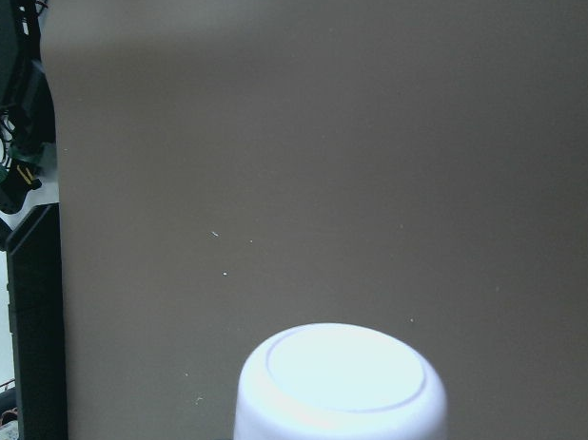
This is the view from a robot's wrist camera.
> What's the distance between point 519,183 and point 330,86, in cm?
15.2 centimeters
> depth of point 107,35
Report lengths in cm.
44.3 centimeters
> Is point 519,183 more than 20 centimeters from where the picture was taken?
yep
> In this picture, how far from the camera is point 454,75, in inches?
11.7 inches
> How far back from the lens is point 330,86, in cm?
34.0 centimeters
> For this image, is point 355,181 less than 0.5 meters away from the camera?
yep
